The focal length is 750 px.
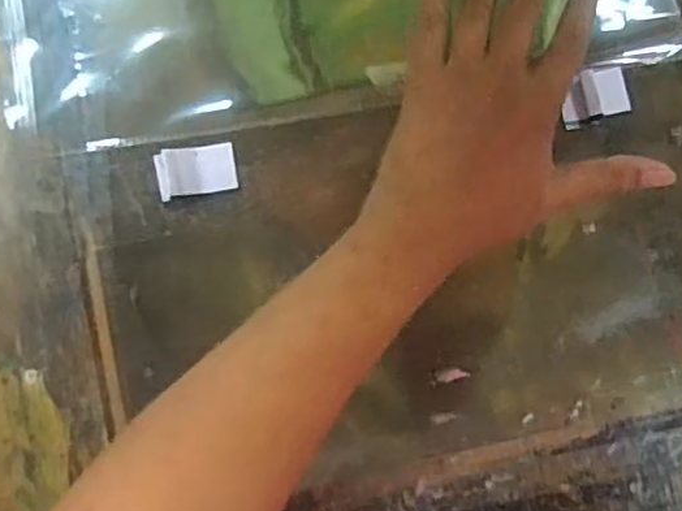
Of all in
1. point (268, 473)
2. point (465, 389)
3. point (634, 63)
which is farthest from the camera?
point (465, 389)

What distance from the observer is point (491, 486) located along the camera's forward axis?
42.0 cm

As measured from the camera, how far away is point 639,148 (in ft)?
1.367

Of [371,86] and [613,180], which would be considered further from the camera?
[371,86]

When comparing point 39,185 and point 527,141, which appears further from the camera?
point 39,185

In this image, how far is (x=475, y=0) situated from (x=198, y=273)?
21.4 cm

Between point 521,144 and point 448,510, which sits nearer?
point 521,144

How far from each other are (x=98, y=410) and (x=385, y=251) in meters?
0.188

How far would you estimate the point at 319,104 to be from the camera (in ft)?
1.407

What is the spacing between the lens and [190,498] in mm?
331

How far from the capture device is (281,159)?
429mm

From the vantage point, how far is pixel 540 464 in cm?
42.0

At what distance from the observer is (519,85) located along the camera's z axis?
0.370 m

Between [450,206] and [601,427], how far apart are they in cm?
16.0

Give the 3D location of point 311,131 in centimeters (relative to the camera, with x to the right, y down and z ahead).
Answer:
(-1.4, -7.1, 42.5)

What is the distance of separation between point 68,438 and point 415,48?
284 mm

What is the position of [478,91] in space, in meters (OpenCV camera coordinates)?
(0.071, -0.084, 0.371)

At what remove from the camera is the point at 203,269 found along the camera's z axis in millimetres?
432

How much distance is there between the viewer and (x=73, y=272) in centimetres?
43.5

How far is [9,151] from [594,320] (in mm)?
340

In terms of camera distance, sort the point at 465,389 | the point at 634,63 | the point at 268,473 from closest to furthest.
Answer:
the point at 268,473 < the point at 634,63 < the point at 465,389

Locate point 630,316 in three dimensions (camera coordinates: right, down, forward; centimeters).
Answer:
(16.8, 3.5, 41.5)

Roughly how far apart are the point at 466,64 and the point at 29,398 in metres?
0.296
